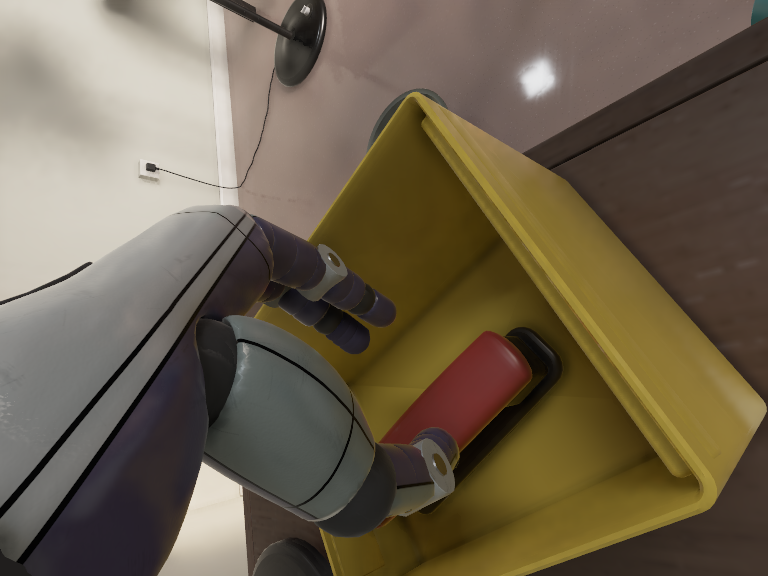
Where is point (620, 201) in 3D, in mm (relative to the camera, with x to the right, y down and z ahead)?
(120, -44, 223)

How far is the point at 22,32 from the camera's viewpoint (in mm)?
1923

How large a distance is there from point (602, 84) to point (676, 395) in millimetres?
1124

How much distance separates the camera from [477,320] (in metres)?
0.277

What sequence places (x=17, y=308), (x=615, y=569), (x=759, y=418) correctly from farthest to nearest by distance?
(x=615, y=569) → (x=759, y=418) → (x=17, y=308)

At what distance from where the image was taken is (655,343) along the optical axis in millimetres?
131

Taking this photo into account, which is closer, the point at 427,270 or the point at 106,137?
the point at 427,270

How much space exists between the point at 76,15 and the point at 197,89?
590 mm

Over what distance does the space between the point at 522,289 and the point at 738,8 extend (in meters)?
0.994

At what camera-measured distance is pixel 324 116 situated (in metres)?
1.844

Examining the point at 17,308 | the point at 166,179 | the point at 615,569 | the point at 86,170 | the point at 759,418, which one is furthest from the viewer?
the point at 166,179

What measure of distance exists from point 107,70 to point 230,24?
0.838 meters

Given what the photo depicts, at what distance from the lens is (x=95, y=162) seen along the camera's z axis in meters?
1.974

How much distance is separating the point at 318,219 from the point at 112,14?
5.310ft

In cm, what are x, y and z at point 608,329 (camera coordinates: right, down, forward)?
(5.7, 1.1, 11.2)

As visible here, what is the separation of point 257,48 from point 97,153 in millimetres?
983

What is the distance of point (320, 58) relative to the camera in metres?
1.892

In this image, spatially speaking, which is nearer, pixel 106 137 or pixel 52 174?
pixel 52 174

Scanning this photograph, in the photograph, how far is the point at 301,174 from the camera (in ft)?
6.395

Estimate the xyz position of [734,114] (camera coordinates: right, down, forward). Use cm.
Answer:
(15.3, -7.6, 19.1)

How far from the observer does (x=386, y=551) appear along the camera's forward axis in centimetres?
28.9

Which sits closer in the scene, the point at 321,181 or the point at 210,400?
the point at 210,400

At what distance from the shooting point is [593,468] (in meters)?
0.221
